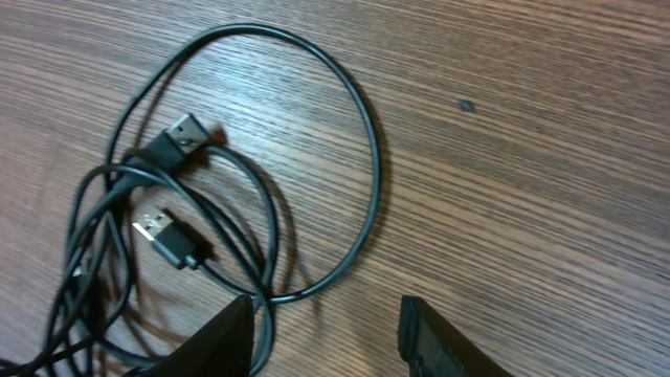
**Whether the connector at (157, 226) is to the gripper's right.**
nope

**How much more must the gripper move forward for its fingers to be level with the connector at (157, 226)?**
52 mm

